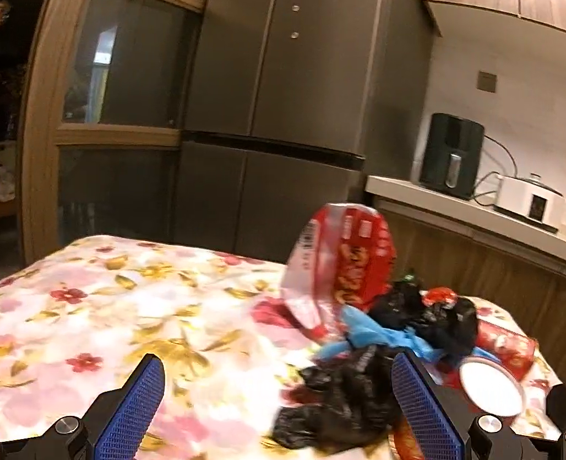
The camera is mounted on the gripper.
Operator: Is the spot at pixel <185, 142> farther from the camera than the spot at pixel <288, 109>?
Robot: Yes.
Operator: Give me the range from the camera to the spot at pixel <518, 145>. I need it in m.
Robot: 1.126 m.
Operator: Give me the range from the camera to the spot at pixel <283, 146>. I need it in m.
Robot: 0.974 m.
Operator: Would the spot at pixel <102, 272> be more than 0.2 m from the camera in this shot?
Robot: Yes.
